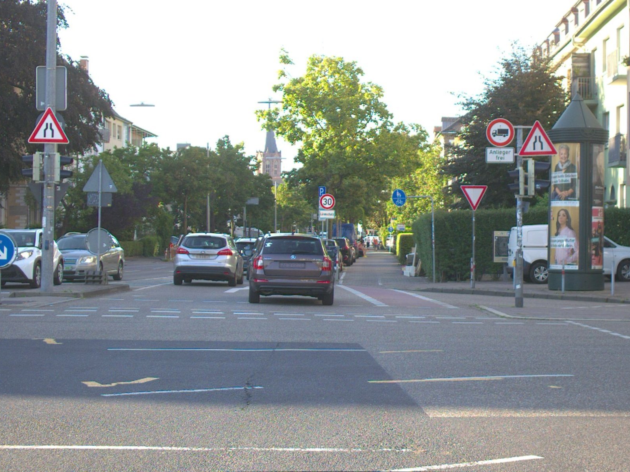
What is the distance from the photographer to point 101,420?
31.8 feet

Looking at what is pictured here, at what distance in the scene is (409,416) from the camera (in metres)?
10.0

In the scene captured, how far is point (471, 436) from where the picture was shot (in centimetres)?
912

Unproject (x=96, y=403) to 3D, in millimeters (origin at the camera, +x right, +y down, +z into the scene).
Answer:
(-1733, 1322, 10734)

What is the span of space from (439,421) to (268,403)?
1603mm

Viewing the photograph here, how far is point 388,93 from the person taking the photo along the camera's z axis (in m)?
63.5

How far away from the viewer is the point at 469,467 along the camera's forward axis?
8.00 m

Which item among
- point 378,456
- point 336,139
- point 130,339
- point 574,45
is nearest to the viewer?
point 378,456

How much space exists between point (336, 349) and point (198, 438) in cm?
706

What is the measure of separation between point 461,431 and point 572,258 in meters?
28.1

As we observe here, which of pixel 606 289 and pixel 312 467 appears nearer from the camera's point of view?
pixel 312 467

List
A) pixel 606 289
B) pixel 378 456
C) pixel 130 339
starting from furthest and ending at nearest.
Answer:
pixel 606 289, pixel 130 339, pixel 378 456

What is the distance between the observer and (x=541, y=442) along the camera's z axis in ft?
29.0

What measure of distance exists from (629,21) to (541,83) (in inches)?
215

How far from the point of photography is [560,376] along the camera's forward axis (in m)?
12.9

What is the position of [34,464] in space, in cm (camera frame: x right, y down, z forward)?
(-165, 133, 795)

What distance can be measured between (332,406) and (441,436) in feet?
5.43

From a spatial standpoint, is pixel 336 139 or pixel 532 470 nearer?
pixel 532 470

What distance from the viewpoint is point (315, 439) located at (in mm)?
9042

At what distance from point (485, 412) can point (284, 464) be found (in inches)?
105

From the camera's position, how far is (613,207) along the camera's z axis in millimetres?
45529

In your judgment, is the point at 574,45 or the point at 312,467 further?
the point at 574,45

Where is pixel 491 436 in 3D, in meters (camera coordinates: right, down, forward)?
(1.19, 1.34, 9.06)
